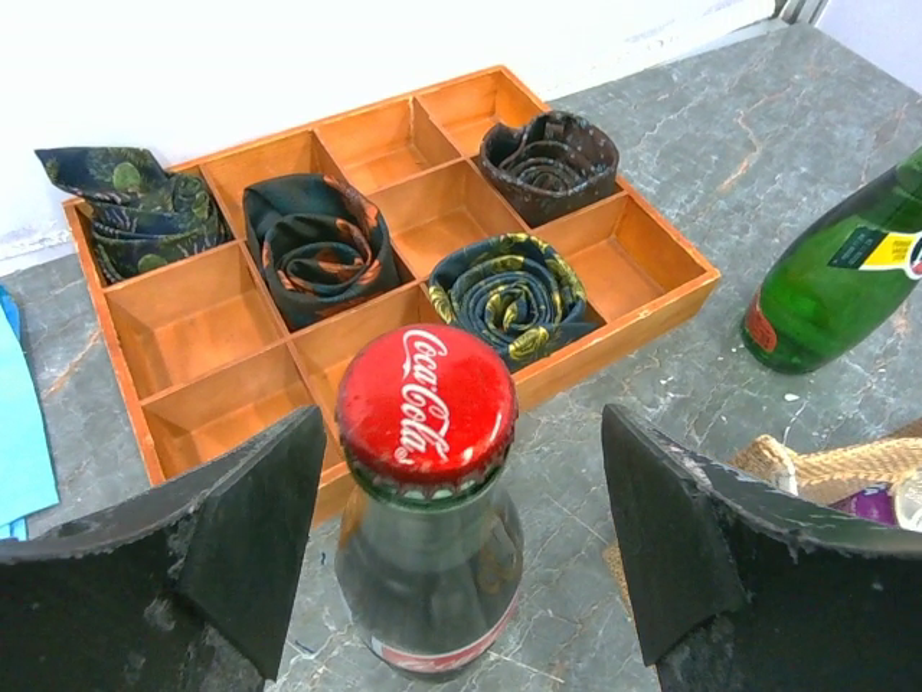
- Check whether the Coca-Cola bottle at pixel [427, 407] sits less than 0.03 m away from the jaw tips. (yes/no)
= no
